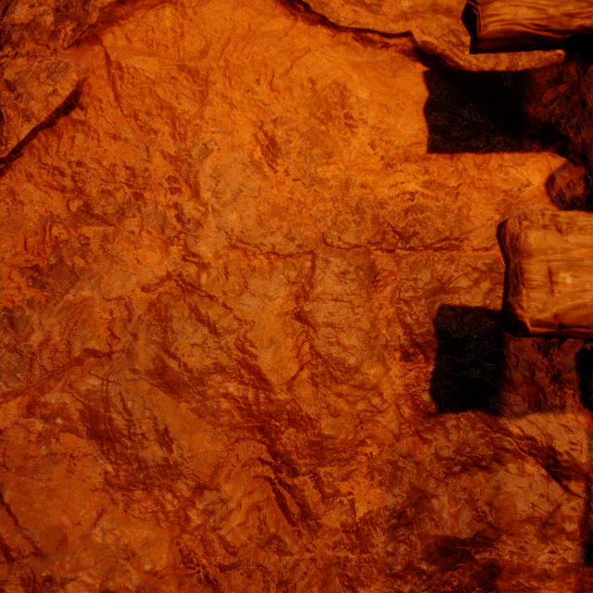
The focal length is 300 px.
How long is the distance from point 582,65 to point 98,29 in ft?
5.25

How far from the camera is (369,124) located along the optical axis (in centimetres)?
100

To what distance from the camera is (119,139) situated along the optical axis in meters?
0.99

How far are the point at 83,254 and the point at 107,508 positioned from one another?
2.52 feet

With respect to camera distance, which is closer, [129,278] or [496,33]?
[496,33]

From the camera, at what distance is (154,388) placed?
913 mm

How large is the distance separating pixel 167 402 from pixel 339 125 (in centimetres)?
105

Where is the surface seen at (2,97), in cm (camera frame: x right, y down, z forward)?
(-102, -69, 103)

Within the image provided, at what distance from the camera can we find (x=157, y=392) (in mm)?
915

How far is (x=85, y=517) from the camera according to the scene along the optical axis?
0.84 metres

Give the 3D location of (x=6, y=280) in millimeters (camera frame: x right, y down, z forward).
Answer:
(-910, -51, 932)

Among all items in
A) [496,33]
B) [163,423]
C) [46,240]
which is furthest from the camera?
[46,240]

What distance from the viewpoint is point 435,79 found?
1035 mm

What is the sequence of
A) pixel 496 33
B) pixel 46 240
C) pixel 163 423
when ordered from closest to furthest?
pixel 496 33, pixel 163 423, pixel 46 240

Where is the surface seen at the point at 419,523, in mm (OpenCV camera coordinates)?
(397, 733, 959)

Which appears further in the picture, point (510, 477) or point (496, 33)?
point (510, 477)

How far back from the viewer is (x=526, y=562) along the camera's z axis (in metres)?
0.96

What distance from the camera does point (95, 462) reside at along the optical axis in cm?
86

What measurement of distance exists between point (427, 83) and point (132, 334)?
1299 millimetres

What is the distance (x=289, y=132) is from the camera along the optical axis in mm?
985

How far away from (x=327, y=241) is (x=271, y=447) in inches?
26.6

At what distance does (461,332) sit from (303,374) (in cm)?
55
